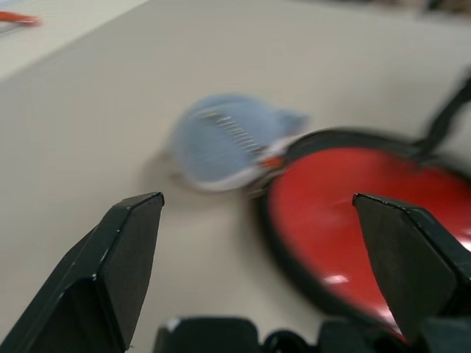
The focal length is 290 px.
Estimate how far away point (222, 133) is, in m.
0.222
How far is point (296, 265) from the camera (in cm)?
18.6
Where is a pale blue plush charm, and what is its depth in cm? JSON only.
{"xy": [224, 136], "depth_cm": 22.1}
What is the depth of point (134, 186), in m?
0.238
